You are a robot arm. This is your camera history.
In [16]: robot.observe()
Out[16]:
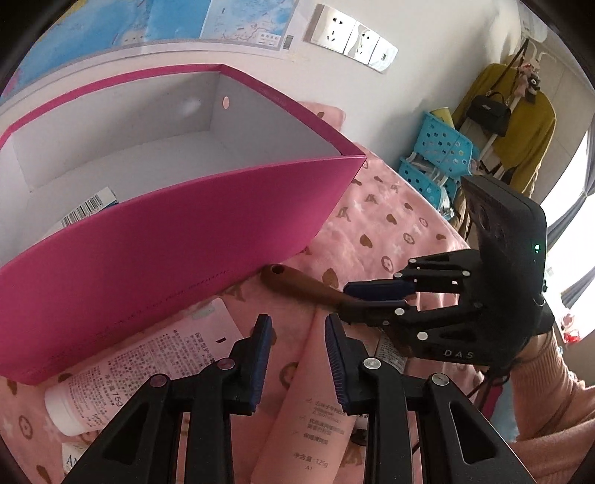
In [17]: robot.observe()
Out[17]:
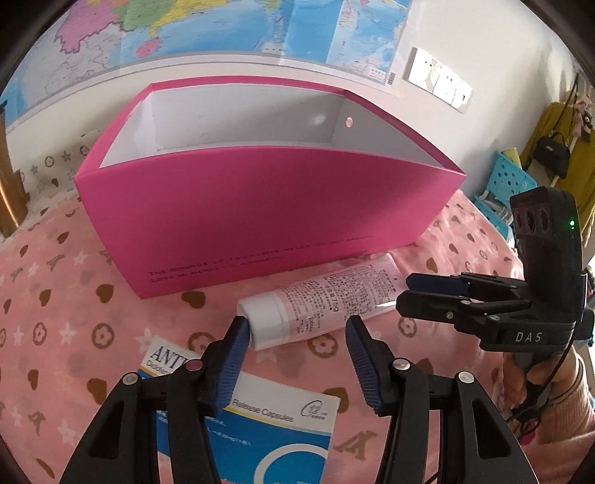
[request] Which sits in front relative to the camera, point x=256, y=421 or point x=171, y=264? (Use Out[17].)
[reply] Point x=256, y=421 sits closer.
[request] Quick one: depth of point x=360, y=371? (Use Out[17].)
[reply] It's about 3.5 in away.
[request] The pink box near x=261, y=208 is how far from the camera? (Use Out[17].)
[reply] Estimated at 4.7 in.
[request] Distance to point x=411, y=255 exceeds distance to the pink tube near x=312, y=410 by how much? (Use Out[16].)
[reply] Approximately 5.9 in.
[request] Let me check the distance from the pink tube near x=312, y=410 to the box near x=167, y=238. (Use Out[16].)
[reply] Around 4.6 in.
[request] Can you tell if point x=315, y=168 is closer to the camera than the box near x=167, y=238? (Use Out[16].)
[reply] no
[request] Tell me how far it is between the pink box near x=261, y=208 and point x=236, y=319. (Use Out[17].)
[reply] 2.3 in
